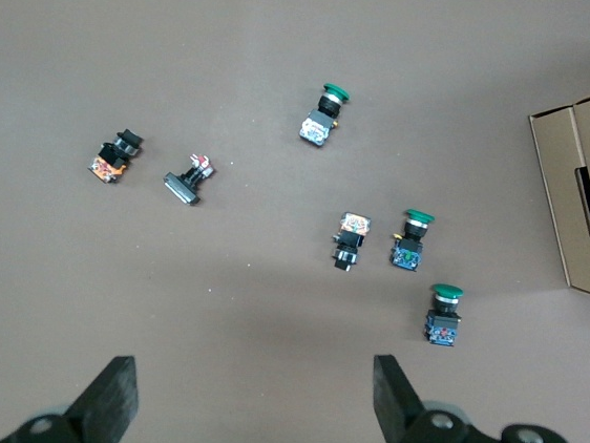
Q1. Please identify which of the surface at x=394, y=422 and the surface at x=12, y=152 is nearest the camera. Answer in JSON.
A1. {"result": "surface at x=394, y=422"}

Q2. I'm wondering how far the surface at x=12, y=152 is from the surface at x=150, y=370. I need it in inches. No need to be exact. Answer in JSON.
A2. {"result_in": 15}

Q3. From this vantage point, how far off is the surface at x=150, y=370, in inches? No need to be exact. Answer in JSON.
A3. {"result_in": 23}

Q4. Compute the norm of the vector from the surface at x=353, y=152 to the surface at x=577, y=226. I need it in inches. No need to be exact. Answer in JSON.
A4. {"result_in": 12}

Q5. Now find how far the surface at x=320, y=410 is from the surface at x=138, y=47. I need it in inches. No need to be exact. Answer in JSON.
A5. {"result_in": 23}

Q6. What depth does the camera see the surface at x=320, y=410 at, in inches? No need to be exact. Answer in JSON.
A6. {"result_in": 23}

